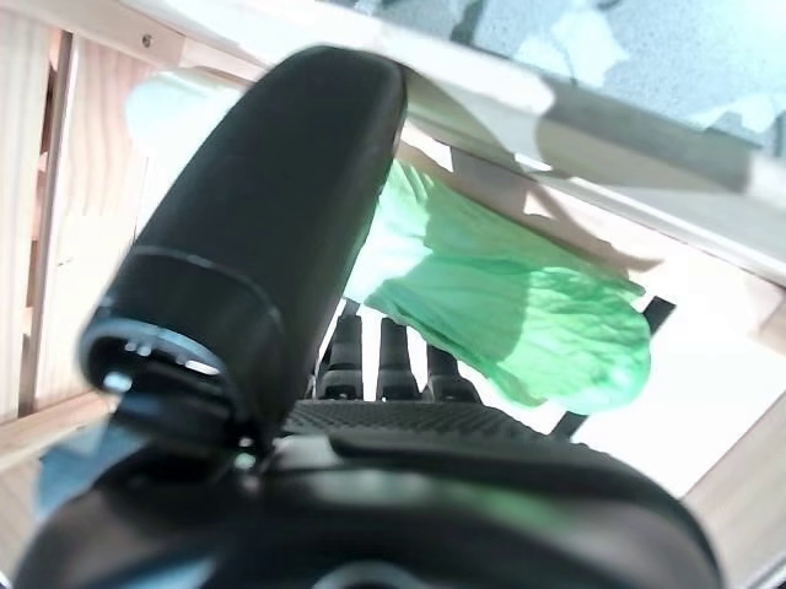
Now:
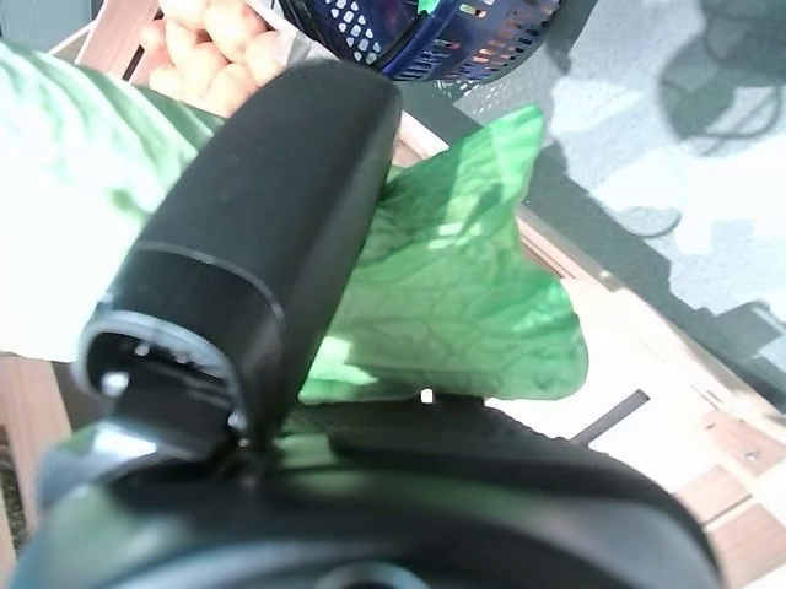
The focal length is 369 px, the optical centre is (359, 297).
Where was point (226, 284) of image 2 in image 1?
on the gripper
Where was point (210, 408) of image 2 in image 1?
on the gripper
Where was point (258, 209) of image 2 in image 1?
moved
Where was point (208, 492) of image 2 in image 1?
on the gripper
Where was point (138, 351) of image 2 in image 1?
on the gripper
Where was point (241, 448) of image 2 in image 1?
on the gripper
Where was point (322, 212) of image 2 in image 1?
on the gripper
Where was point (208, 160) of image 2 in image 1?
on the gripper
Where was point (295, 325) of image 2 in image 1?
on the gripper
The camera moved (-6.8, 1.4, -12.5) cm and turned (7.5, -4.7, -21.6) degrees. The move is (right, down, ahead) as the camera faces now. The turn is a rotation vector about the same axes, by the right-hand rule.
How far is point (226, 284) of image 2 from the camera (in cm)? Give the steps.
Match in image 1: it moves with the camera, so can't triangulate
Depth ~ 5.4 cm
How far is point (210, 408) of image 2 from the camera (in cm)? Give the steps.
Match in image 1: it moves with the camera, so can't triangulate
Depth ~ 5.4 cm
